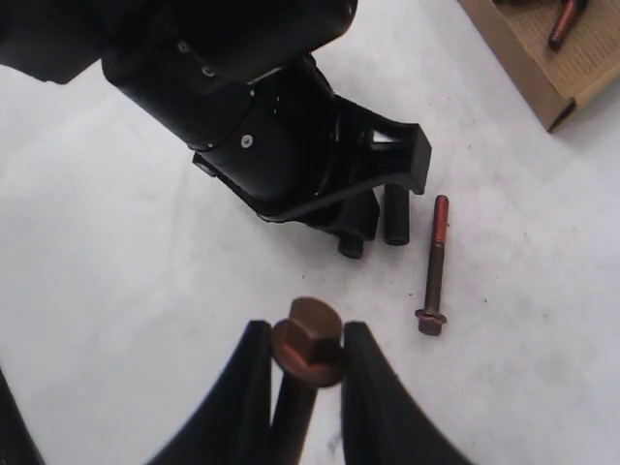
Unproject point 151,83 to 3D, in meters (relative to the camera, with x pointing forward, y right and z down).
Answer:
(0.164, -0.054, -0.043)

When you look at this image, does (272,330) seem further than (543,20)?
No

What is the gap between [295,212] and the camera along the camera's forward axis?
21.7cm

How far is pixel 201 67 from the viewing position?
0.545ft

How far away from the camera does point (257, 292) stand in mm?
298

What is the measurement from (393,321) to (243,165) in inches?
5.61

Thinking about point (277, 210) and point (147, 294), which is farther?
point (147, 294)

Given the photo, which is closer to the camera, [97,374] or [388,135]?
[388,135]

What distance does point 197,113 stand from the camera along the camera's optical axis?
174 millimetres

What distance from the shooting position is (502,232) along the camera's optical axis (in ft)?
0.94

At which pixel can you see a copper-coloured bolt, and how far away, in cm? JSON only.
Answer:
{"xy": [309, 345], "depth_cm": 10.8}

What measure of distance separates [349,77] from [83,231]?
205 mm

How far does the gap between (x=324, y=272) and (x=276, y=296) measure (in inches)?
1.28

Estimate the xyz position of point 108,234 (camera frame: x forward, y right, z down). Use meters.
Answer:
(0.324, -0.134, 0.014)

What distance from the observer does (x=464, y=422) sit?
268 millimetres

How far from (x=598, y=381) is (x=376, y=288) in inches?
4.99

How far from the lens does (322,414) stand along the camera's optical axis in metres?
0.28

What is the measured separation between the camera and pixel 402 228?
286 millimetres
